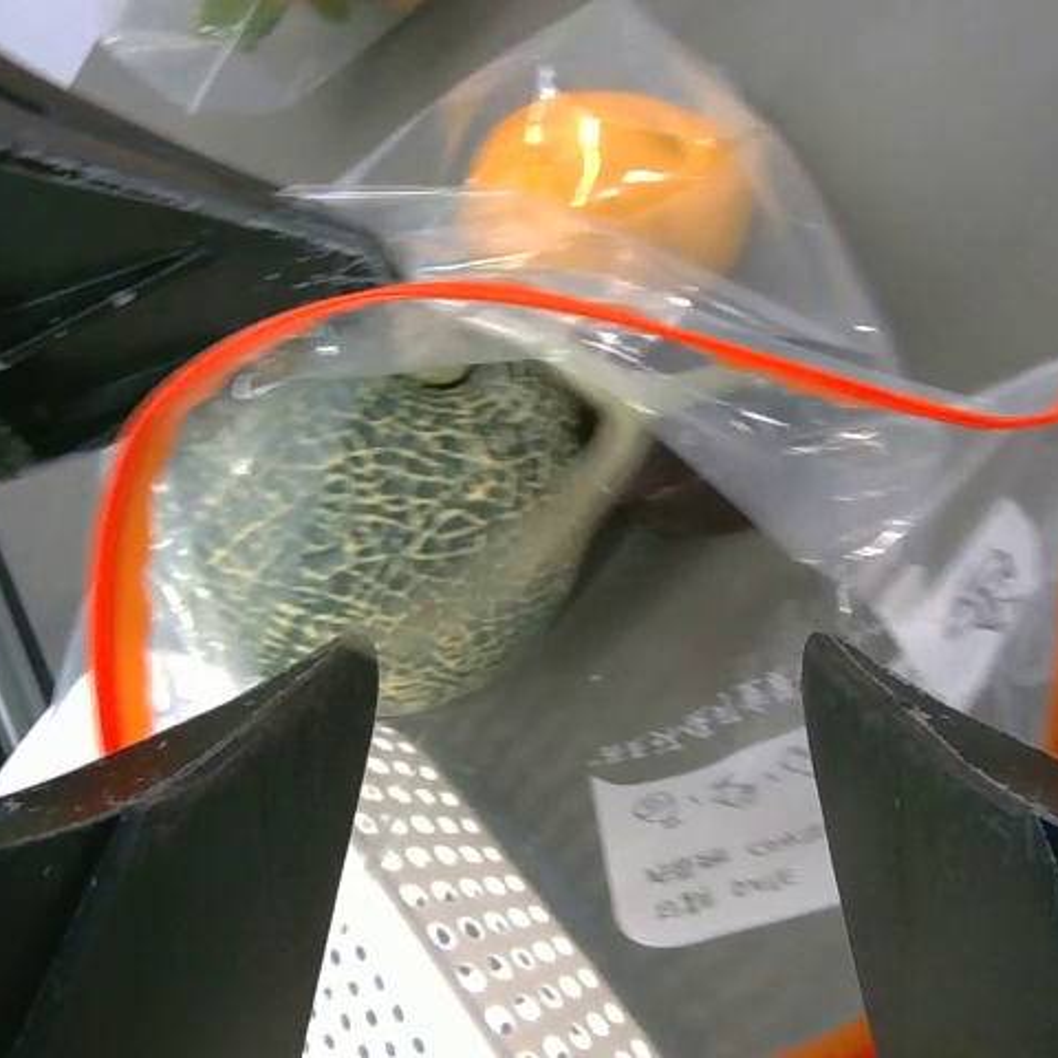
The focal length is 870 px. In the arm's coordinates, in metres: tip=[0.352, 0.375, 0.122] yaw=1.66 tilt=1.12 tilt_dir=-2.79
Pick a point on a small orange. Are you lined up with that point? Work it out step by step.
Small orange: pixel (611, 166)
Going straight down, the gripper lands at: (768, 671)
Error right in the picture ≈ -0.015 m
Error up in the picture ≈ 0.118 m
Picture right, in the arm's axes = (cos(yaw), sin(yaw)) = (cos(1.66), sin(1.66)) = (-0.089, 0.996)
Picture up, in the arm's axes = (-sin(yaw), cos(yaw)) = (-0.996, -0.089)
Move = error right × picture right + error up × picture up = -0.015 × (-0.089, 0.996) + 0.118 × (-0.996, -0.089) = (-0.116, -0.025) m
Target = tip + move = (0.352, 0.375) + (-0.116, -0.025) = (0.236, 0.350) m
Distance to move = √((-0.116)² + (-0.025)²) = 0.119 m
Lined up (within 0.02 m)? 0.119 ≥ 0.02, so no
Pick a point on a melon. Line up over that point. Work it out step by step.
Melon: pixel (380, 541)
Going straight down, the gripper lands at: (768, 671)
Error right in the picture ≈ -0.055 m
Error up in the picture ≈ 0.025 m
Picture right, in the arm's axes = (cos(yaw), sin(yaw)) = (cos(1.66), sin(1.66)) = (-0.089, 0.996)
Picture up, in the arm's axes = (-sin(yaw), cos(yaw)) = (-0.996, -0.089)
Move = error right × picture right + error up × picture up = -0.055 × (-0.089, 0.996) + 0.025 × (-0.996, -0.089) = (-0.020, -0.057) m
Target = tip + move = (0.352, 0.375) + (-0.020, -0.057) = (0.332, 0.318) m
Distance to move = √((-0.020)² + (-0.057)²) = 0.060 m
Already lined up (within 0.02 m)? 0.060 ≥ 0.02, so no
